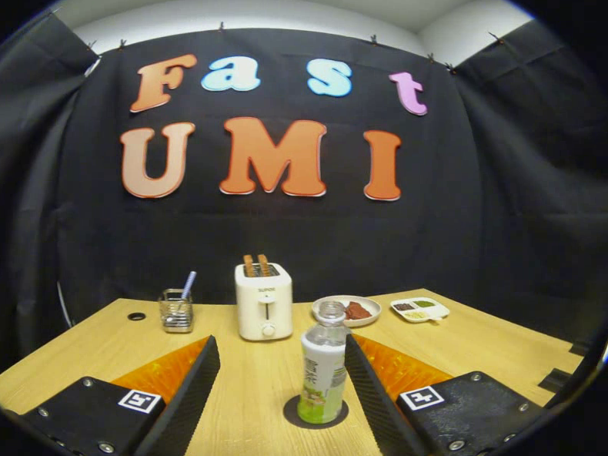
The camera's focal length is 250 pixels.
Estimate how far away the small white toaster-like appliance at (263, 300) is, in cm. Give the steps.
Actual size ≈ 11.6 cm
Edges: (236, 303), (292, 298)
Apparent size = sqrt((292 - 236)^2 + (303 - 298)^2) = 56 px
Distance = focal length * actual size / apparent size = 250 * 11.6 / 56 = 51.8 cm
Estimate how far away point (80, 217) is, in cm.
72.1
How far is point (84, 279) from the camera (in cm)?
72.0
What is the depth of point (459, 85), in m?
1.008
